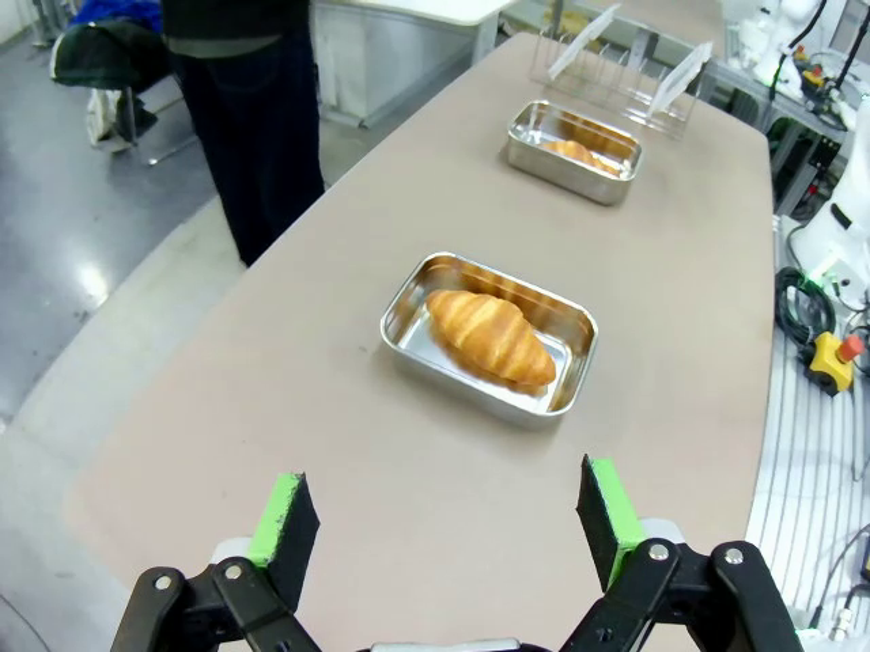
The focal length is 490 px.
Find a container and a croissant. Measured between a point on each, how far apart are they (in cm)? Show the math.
Container: pixel (566, 329), depth ~ 48.2 cm
Croissant: pixel (484, 326), depth ~ 45.9 cm
Gap across the image ~ 8.5 cm
Depth gap = 48.2 - 45.9 = 2.3 cm
Straight-line distance = sqrt(gap across the image**2 + depth gap**2) = sqrt(8.5**2 + 2.3**2) = 8.8 cm
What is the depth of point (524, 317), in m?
0.469
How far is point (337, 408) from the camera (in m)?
0.444
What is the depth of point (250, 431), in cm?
42.4
